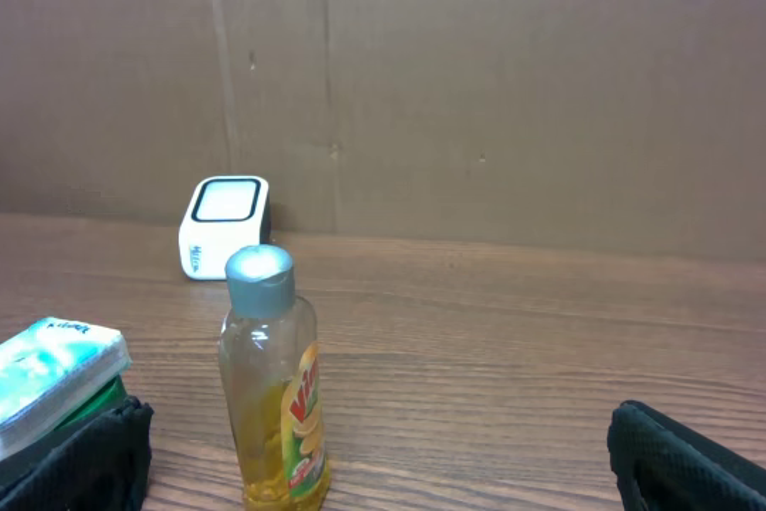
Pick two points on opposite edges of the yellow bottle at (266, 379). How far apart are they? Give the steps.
True size ≈ 4.6 cm
Edges: (224, 383), (318, 375)
Size in pixels = √((318 − 224)² + (383 − 375)²) = 94 px
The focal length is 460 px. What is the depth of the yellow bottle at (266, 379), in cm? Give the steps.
Depth = focal length × true size ÷ size in pixels = 460 × 4.6 ÷ 94 = 22.5 cm
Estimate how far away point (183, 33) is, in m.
0.574
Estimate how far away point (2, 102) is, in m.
0.658
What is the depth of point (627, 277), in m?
0.539
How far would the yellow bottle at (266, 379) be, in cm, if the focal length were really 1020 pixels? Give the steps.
Depth = focal length × true size ÷ size in pixels = 1020 × 4.6 ÷ 94 = 49.9 cm
